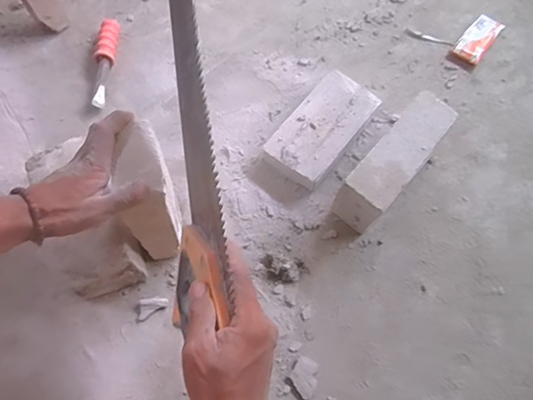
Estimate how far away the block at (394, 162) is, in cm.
62.4
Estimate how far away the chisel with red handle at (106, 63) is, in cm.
74.9
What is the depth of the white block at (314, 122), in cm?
69.0
